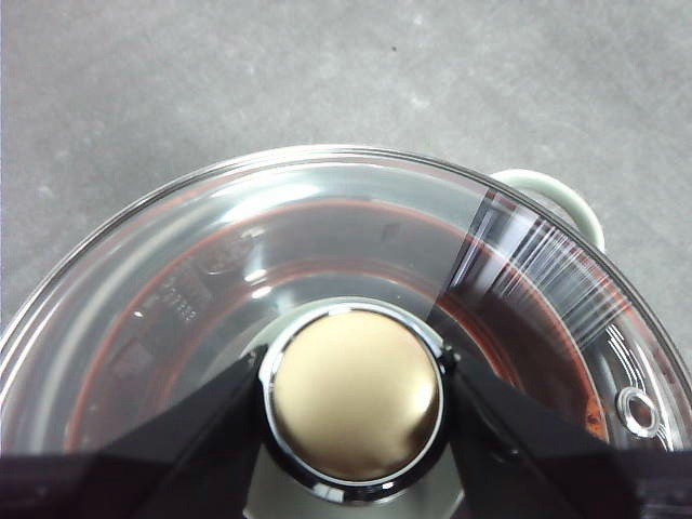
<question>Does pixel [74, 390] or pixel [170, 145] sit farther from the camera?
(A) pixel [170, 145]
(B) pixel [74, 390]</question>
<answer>(A) pixel [170, 145]</answer>
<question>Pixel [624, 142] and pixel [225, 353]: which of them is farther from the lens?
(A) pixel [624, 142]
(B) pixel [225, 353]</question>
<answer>(A) pixel [624, 142]</answer>
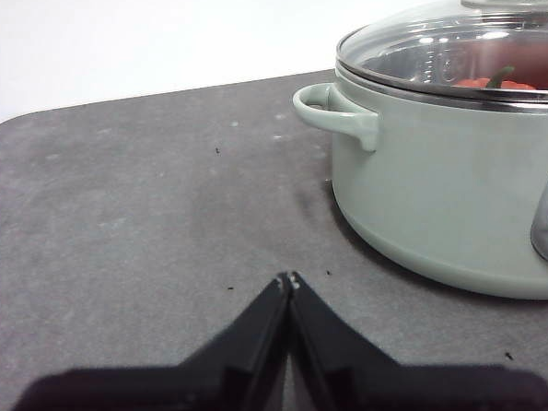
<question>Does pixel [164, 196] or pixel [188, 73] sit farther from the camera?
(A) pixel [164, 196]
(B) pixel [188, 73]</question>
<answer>(B) pixel [188, 73]</answer>
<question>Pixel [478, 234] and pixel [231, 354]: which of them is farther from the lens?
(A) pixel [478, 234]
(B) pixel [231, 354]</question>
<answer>(A) pixel [478, 234]</answer>
